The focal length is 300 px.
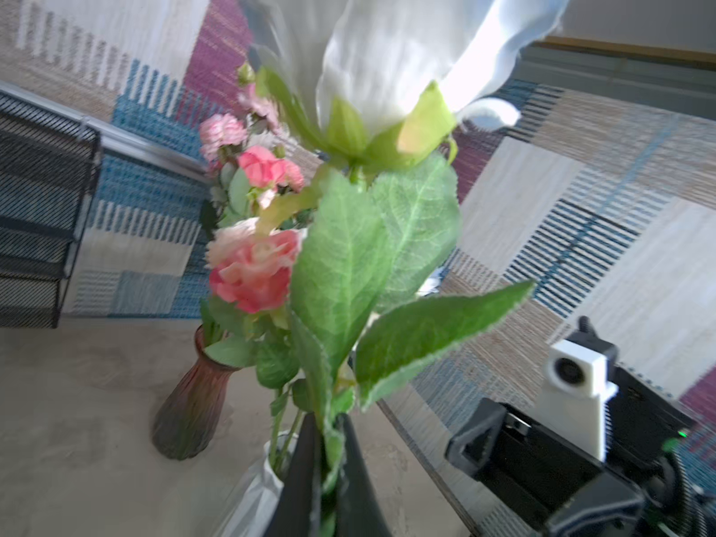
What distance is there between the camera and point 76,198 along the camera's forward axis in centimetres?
48.0

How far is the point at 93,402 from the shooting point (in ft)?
1.590

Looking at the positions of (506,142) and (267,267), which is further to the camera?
(506,142)

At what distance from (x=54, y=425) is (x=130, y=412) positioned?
3.98 inches

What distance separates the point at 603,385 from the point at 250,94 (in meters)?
0.494

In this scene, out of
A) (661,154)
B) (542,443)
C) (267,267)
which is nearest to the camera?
(267,267)

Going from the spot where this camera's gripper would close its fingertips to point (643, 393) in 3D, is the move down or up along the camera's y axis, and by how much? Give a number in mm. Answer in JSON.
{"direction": "down", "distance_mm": 54}

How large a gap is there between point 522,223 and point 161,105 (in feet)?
2.742

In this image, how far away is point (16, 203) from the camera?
444 mm

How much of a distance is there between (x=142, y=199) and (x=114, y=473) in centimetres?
45.5

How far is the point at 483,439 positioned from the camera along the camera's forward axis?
10.71 inches

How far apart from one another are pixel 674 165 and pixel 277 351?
0.821m

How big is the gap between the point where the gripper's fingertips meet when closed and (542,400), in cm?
25.2

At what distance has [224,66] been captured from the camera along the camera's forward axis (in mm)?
532

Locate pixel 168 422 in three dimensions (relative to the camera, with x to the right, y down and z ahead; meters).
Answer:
(-0.317, 0.240, 0.481)

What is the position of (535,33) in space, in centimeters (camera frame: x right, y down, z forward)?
(5.3, -6.6, 9.4)

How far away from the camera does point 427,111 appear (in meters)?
0.084

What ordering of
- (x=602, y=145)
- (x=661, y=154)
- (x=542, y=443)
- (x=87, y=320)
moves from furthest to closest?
(x=602, y=145), (x=661, y=154), (x=87, y=320), (x=542, y=443)

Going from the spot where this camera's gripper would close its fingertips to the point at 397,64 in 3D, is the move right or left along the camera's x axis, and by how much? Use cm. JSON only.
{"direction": "right", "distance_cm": 2.0}

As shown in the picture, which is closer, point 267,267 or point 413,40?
point 413,40

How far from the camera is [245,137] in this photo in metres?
0.425

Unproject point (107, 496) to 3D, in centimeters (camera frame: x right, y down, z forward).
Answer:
(-35.7, 30.4, 40.5)

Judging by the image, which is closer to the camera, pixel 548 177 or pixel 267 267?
pixel 267 267

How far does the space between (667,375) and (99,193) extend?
1121mm

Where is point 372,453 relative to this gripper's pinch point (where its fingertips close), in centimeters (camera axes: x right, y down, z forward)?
(4.2, 38.6, 67.9)

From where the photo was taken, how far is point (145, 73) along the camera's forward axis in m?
0.468

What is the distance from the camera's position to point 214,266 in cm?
25.2
